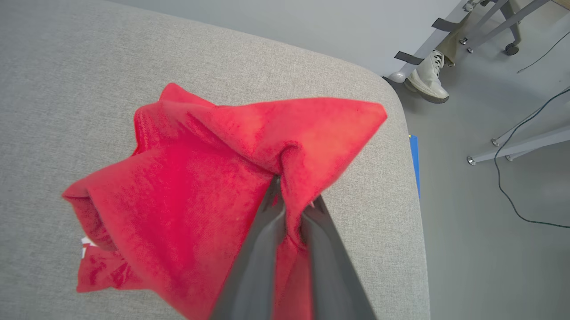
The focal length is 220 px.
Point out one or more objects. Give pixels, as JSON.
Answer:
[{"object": "garment", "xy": [200, 186]}]

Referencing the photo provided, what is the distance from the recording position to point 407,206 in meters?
0.28

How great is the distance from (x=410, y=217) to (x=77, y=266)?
1.144 feet

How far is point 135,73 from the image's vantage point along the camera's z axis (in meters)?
0.25

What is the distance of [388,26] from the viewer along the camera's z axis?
0.46 m

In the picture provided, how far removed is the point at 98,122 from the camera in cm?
21.7

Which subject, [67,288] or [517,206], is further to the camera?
[517,206]

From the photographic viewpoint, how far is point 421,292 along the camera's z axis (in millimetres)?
241

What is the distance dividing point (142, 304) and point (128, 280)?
0.078 feet

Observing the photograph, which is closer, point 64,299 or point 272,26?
point 64,299

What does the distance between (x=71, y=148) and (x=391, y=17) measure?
1.831 feet

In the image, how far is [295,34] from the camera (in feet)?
1.65

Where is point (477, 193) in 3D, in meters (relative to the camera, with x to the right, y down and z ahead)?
(0.832, 0.148, 0.913)

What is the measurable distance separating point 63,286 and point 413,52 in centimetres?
68.5

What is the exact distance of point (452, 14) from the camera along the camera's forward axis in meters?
0.41

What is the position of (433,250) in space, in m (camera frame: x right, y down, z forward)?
(0.530, 0.323, 0.759)

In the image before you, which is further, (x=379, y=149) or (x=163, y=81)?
(x=379, y=149)

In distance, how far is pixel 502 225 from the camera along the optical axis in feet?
2.83
